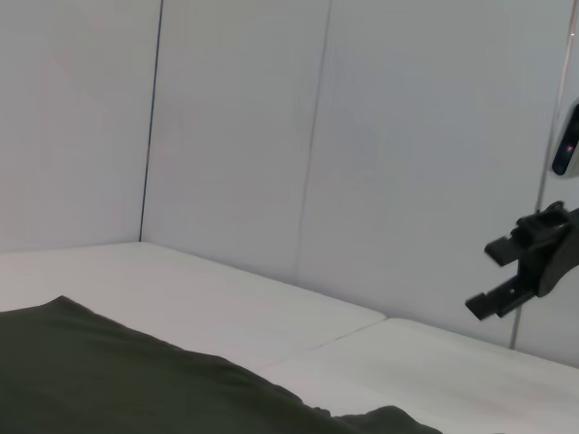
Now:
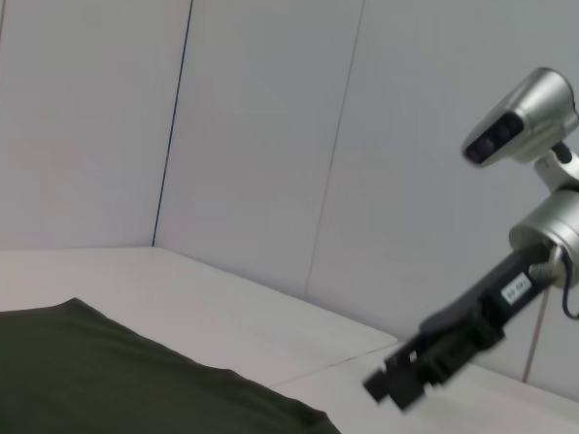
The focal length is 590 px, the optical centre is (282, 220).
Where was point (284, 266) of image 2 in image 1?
[271, 252]
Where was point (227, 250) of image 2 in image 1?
[214, 240]
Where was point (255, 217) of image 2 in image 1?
[239, 205]
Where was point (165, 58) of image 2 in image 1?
[139, 52]
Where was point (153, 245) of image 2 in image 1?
[140, 240]
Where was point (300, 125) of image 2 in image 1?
[278, 111]
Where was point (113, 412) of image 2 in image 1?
[103, 402]
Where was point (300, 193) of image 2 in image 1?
[282, 179]
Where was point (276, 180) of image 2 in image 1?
[257, 167]
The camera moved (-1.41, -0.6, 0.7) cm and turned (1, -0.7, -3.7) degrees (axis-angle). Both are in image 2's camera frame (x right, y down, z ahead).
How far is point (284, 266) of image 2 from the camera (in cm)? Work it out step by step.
In image 1: (271, 252)
Lens distortion: small
Corrected for the turn = (271, 252) rotated by (-1, 0.7, 3.7) degrees = (276, 262)
Disparity in x = 276 - 284 = -8 px, too small to triangulate
Depth: about 104.6 cm
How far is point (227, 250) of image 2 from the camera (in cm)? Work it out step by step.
In image 1: (214, 240)
Lens distortion: small
Corrected for the turn = (214, 240) rotated by (-1, 0.7, 3.7) degrees = (220, 246)
Disparity in x = 220 - 227 = -7 px, too small to triangulate
Depth: about 111.5 cm
